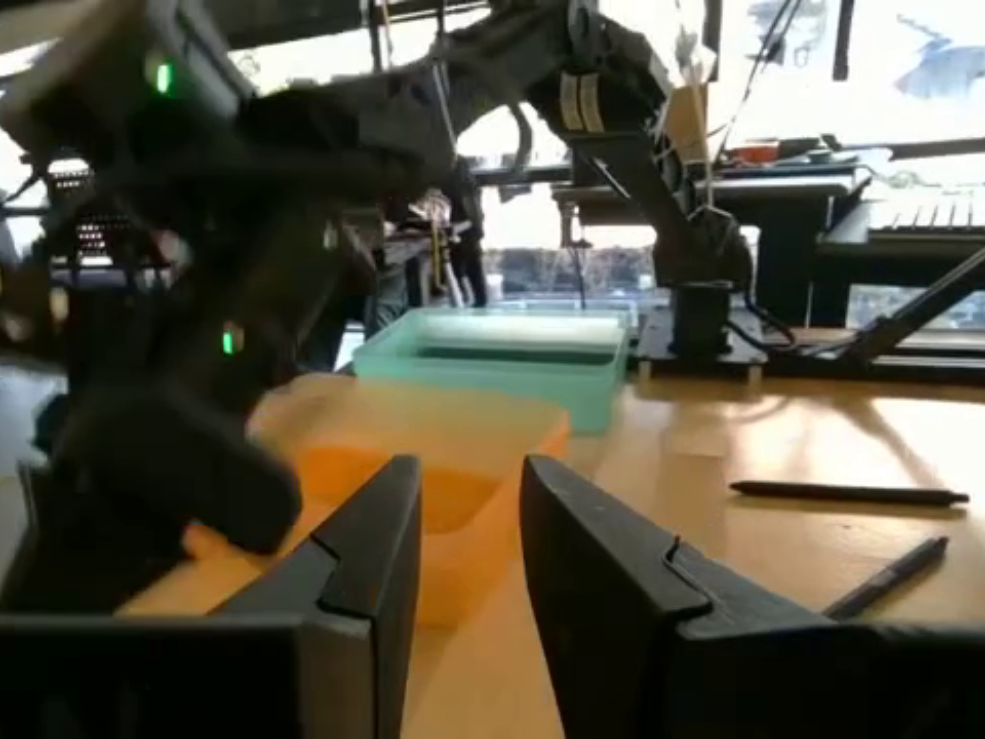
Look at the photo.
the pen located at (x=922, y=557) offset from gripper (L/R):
29.4 cm right
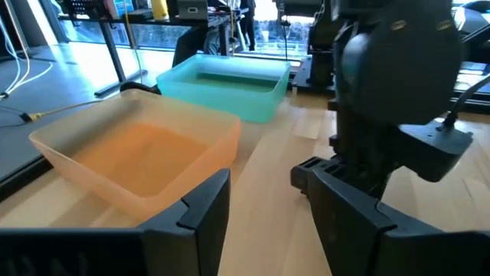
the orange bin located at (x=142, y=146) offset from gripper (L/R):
19.8 cm left
